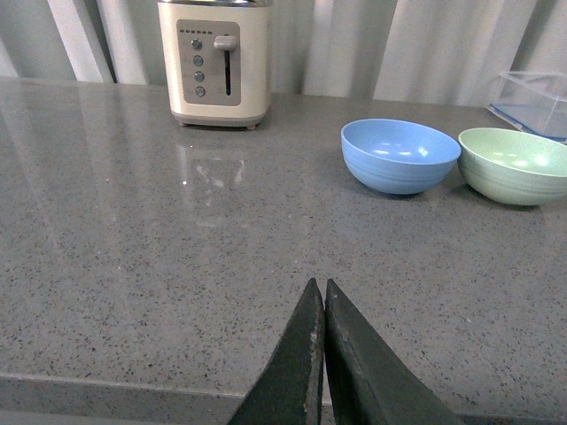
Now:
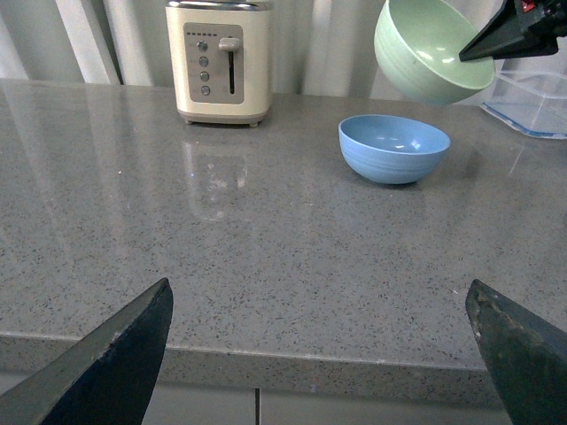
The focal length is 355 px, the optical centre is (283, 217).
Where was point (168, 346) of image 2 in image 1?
[150, 387]
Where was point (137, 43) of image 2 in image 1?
[131, 40]
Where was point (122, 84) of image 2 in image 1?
[115, 82]
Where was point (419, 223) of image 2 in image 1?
[427, 239]
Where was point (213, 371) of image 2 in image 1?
[200, 414]
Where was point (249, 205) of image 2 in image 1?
[244, 218]
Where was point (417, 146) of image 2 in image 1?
[425, 153]
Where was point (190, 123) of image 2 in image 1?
[184, 125]
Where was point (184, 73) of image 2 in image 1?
[178, 72]
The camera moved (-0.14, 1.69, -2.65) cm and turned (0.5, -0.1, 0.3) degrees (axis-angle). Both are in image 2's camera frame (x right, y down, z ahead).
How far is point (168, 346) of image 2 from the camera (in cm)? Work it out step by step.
Match in image 1: (150, 387)
Lens distortion: small
With the camera's turn undone = (150, 387) rotated by (-0.5, 0.1, -0.3) degrees = (151, 391)
Shift in y = 391 − 346 = 45 px
Pixels from centre = 391 − 217 = 174 px
Depth = (focal length × move down − pixels from centre × move ahead) / shift = (355 × 1.69 − 174 × (-2.65)) / 45 = (599.95 − (-461.1)) / 45 = 1061.05 / 45 = 23.6 cm
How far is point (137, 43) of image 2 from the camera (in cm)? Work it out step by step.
Match in image 1: (131, 40)
Lens distortion: small
With the camera's turn undone = (131, 40) rotated by (-0.5, 0.1, -0.3) degrees = (131, 45)
Shift in x = 131 − 137 = -6 px, too small to triangulate
Depth ≈ 74.7 cm
